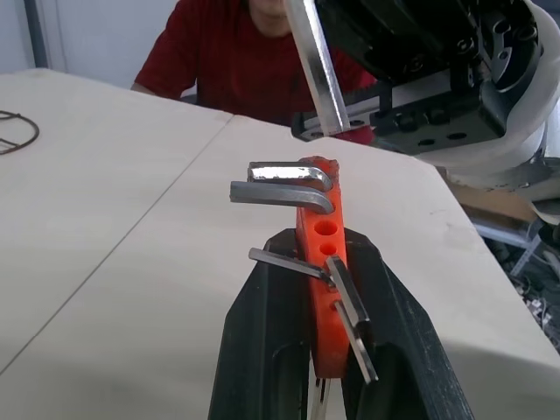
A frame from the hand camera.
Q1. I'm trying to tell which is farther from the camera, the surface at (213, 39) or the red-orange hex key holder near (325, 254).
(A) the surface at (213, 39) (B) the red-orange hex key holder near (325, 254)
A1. A

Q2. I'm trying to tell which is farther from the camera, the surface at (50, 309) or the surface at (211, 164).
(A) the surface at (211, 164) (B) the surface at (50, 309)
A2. A

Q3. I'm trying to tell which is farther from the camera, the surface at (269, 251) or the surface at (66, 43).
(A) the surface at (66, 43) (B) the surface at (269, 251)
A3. A

